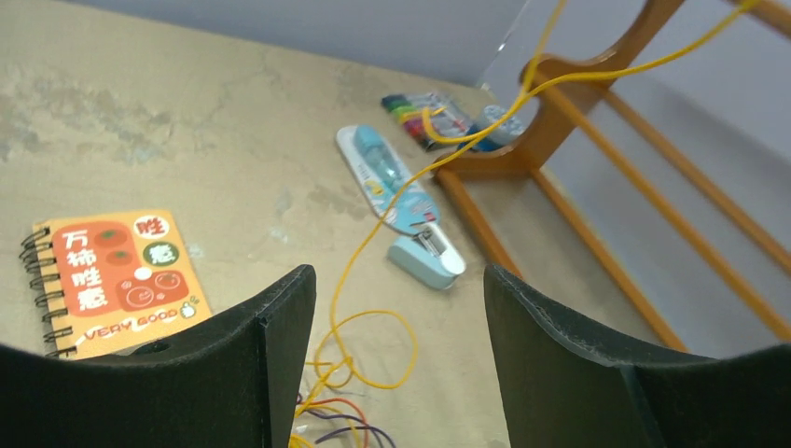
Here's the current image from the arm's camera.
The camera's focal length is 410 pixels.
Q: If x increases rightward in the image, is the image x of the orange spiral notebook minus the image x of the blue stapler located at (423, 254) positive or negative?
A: Negative
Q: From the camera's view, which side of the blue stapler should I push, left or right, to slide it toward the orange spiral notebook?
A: Right
